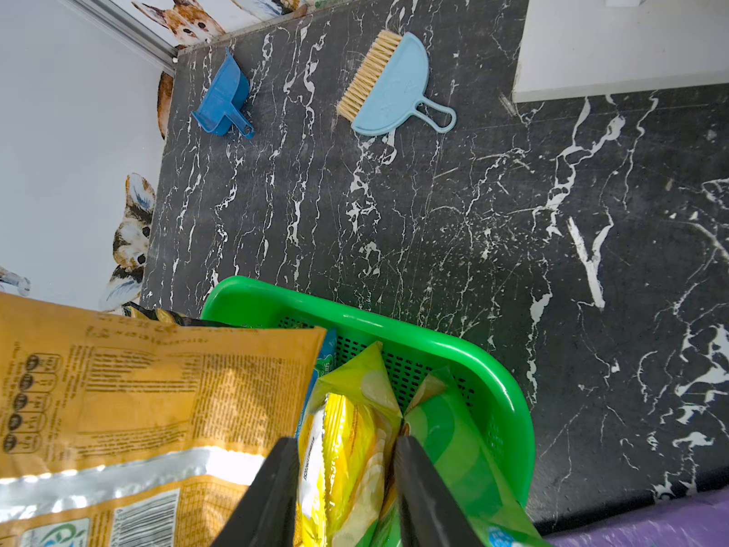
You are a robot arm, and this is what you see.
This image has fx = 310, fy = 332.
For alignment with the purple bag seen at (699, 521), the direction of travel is right.
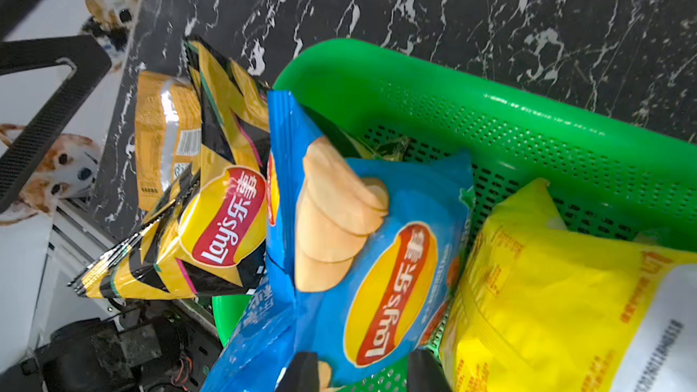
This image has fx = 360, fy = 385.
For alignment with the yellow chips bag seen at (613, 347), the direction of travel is right.
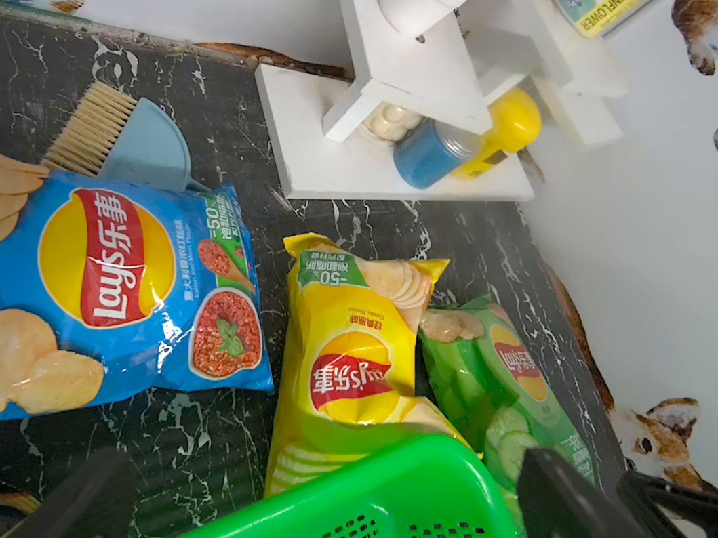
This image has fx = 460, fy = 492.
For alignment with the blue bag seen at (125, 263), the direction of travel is left.
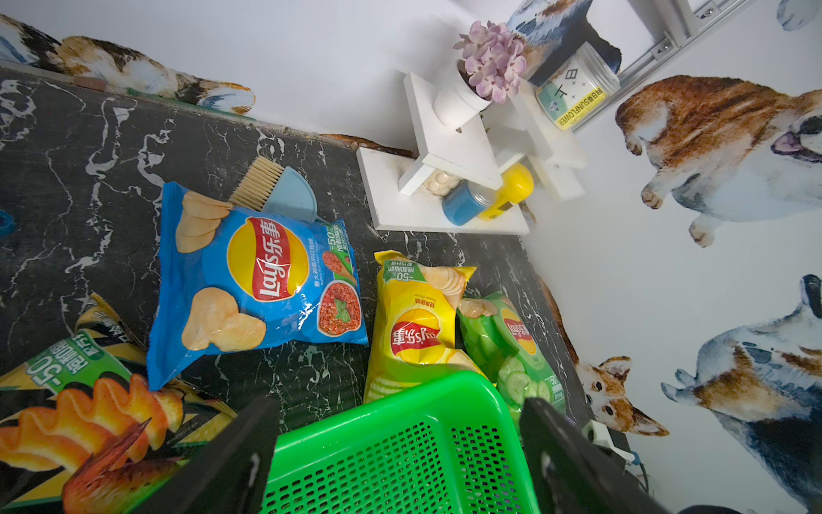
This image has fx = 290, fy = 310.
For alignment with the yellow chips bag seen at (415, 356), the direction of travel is right.
